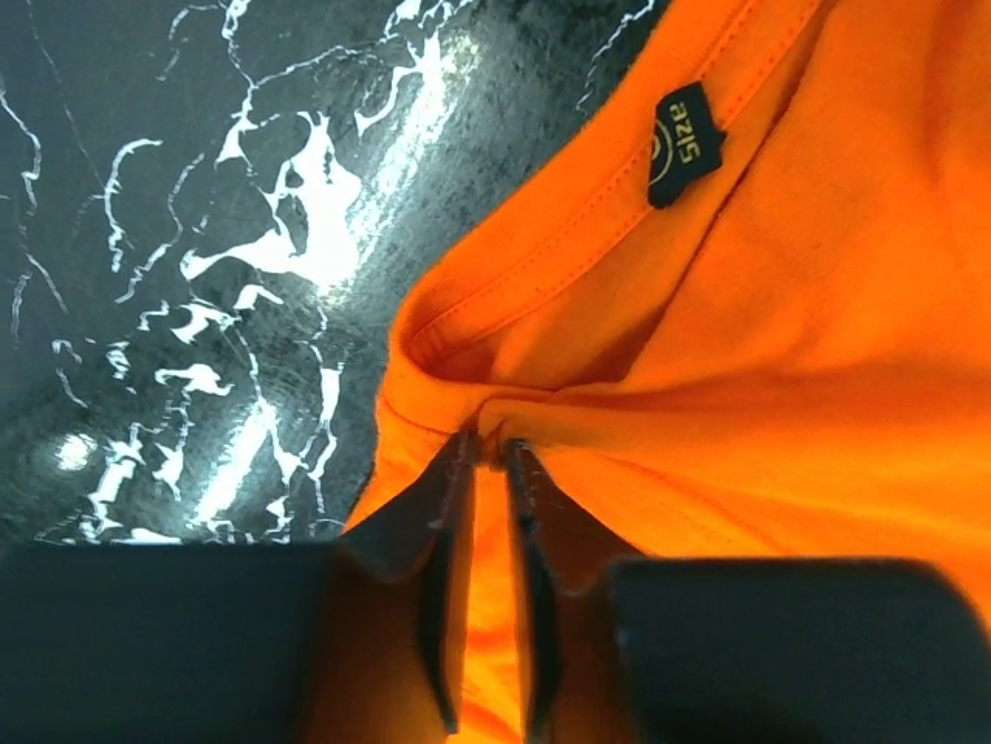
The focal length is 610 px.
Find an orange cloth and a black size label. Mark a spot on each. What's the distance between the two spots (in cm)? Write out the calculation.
Orange cloth: at (745, 368), depth ≈ 13.0 cm
Black size label: at (686, 154), depth ≈ 11.6 cm
Offset in the image plane ≈ 4.4 cm
Depth offset = 13.0 - 11.6 = 1.4 cm
Straight-line distance = √(offset in the image plane² + depth offset²) = √(4.4² + 1.4²) = 4.6 cm
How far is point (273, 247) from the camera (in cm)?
14.9
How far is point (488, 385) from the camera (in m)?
0.142
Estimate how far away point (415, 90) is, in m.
0.126
